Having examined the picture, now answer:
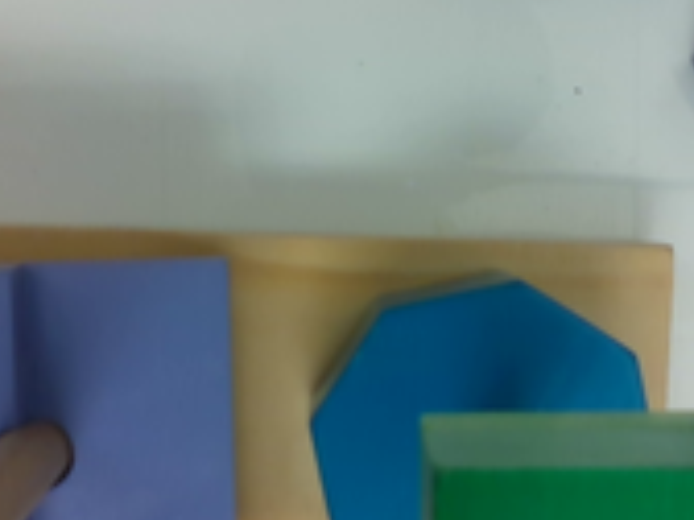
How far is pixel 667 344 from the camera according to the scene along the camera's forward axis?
295 mm

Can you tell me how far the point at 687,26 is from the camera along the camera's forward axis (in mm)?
307

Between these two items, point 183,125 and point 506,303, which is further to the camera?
point 183,125

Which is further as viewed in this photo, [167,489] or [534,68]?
[534,68]

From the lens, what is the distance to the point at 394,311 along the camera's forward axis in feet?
0.858

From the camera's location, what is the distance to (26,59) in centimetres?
30.3

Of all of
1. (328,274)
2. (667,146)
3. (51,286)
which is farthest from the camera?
(667,146)

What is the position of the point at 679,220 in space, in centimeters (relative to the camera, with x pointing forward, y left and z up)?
(31.1, -8.2, 1.0)

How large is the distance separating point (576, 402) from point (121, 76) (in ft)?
0.432

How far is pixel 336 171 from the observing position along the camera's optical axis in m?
0.307

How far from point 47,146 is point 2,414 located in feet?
0.263

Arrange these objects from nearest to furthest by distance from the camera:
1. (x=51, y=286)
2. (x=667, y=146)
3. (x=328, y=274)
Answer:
(x=51, y=286) < (x=328, y=274) < (x=667, y=146)

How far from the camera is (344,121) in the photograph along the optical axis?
306 millimetres

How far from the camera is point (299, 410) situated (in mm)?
289

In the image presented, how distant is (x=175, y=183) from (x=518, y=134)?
0.084 m

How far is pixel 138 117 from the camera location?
304 mm

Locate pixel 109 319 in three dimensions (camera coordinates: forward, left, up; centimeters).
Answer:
(25.6, 4.8, -1.2)

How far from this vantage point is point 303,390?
28.9cm

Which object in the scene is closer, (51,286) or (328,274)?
(51,286)

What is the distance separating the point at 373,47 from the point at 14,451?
0.429 feet

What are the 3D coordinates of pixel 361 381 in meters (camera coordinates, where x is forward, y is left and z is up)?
(0.261, -0.003, -0.025)

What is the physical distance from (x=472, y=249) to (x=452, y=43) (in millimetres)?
52

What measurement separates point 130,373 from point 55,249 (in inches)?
1.84
